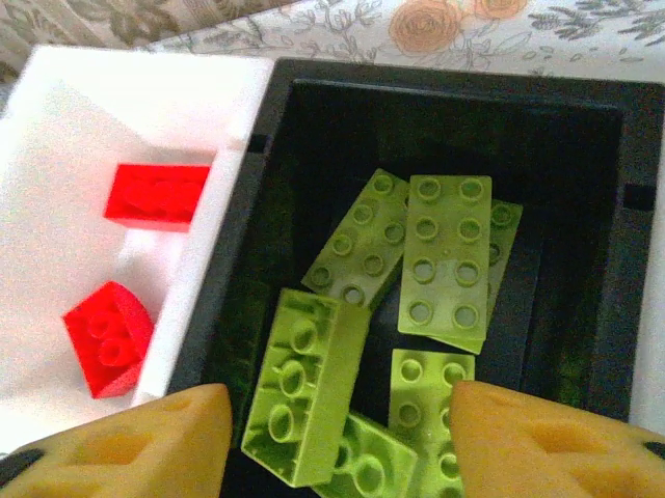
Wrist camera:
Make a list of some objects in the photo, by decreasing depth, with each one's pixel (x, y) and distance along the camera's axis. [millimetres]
red toy brick: [158, 197], 207 mm
floral fabric: [620, 39], 196 mm
red toy brick: [109, 332], 194 mm
white plastic bin: [73, 114], 191 mm
green toy brick: [360, 260], 175 mm
green toy brick: [505, 218], 164 mm
green toy brick: [422, 383], 156 mm
green toy brick: [444, 296], 149 mm
green toy brick: [370, 462], 144 mm
green toy brick: [298, 413], 139 mm
green toy brick: [233, 360], 136 mm
black plastic bin: [580, 157], 129 mm

